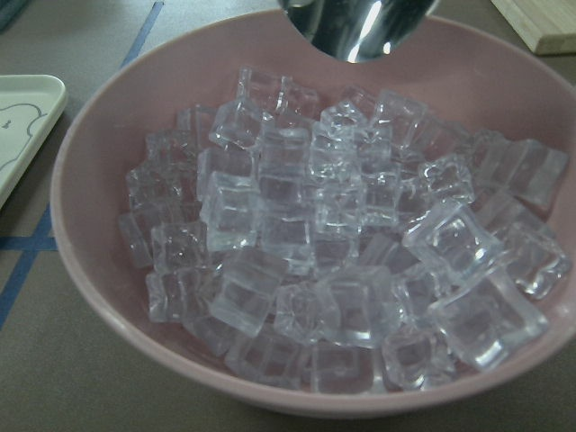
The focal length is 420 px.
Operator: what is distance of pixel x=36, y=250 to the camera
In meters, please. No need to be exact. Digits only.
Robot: 0.25
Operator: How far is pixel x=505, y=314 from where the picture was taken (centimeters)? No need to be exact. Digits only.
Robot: 13
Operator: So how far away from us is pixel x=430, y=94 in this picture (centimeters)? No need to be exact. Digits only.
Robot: 22
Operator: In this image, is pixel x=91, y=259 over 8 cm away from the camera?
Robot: Yep.
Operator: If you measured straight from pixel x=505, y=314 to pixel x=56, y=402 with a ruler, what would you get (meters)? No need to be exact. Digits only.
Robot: 0.19
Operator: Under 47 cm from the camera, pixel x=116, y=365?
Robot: Yep.
